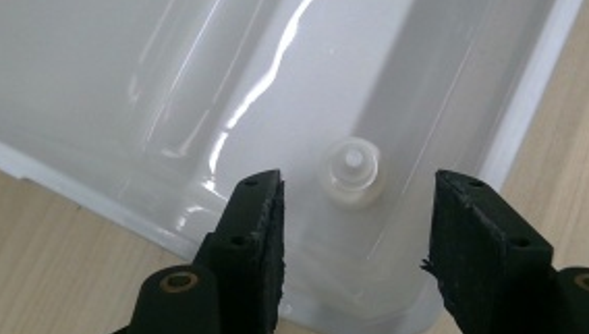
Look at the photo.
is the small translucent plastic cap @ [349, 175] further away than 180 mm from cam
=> yes
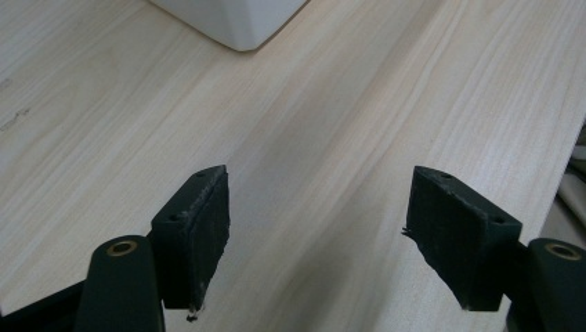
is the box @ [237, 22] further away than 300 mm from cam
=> no
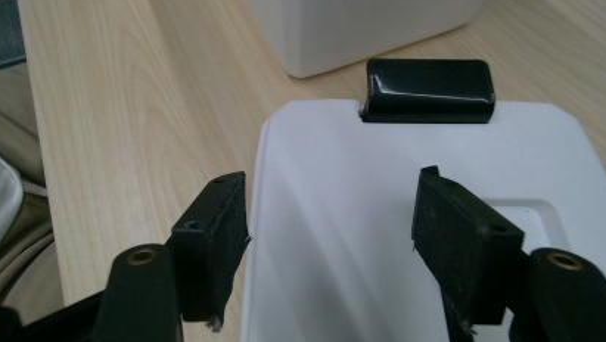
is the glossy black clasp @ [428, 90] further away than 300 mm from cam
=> no
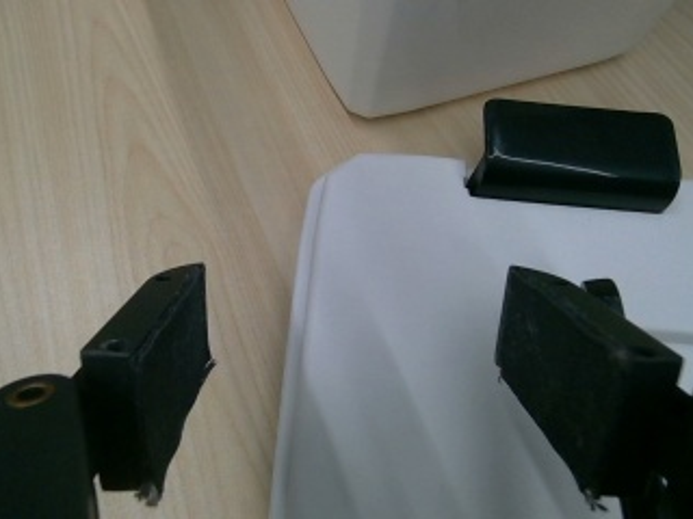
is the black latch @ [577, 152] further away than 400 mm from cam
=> no
